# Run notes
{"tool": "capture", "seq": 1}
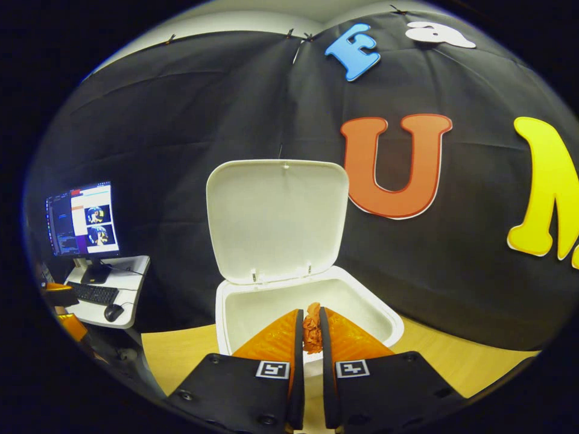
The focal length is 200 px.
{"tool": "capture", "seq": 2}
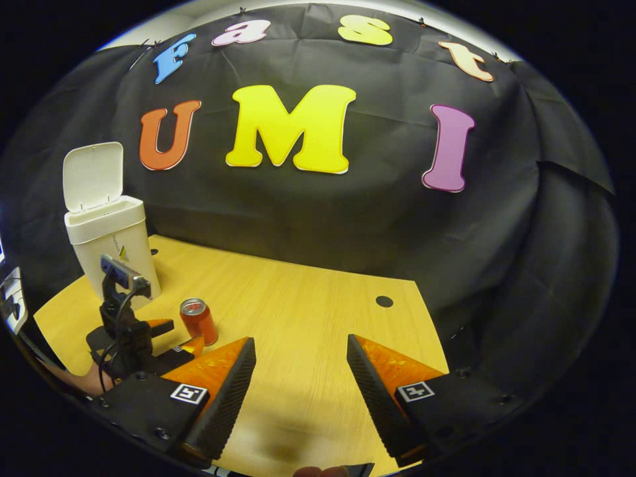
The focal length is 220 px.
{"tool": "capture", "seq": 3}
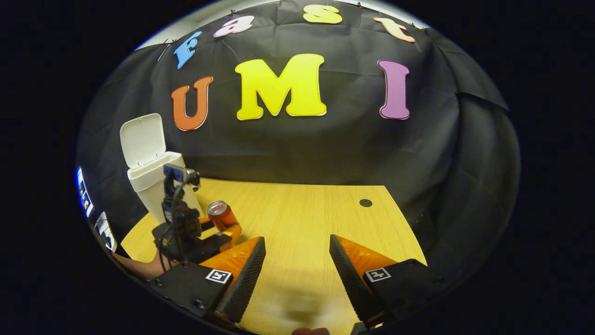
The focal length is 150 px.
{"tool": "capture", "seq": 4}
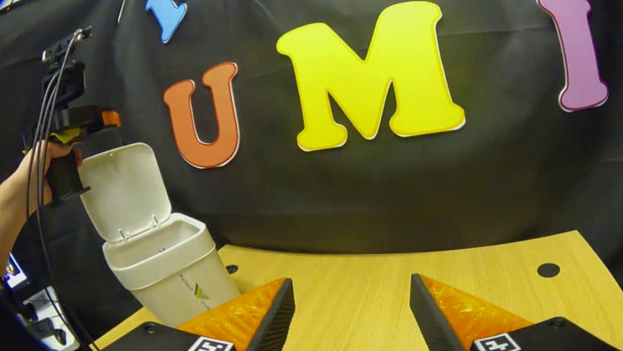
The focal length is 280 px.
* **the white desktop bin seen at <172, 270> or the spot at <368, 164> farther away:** spot at <368, 164>
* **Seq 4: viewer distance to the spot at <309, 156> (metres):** 0.61
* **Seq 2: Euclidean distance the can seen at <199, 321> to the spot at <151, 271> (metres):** 0.25
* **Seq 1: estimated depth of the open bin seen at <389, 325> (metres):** 0.18
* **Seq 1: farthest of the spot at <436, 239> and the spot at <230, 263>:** spot at <436, 239>
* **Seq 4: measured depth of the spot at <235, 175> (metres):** 0.73
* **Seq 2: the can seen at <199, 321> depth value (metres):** 0.32
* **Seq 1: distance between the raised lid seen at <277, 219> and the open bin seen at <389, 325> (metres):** 0.22
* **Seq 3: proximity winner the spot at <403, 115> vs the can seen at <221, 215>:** can seen at <221, 215>
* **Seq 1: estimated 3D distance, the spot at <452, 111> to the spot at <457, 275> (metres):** 0.42
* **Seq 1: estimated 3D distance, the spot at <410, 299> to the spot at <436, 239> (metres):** 0.21
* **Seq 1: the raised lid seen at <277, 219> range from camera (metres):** 0.27
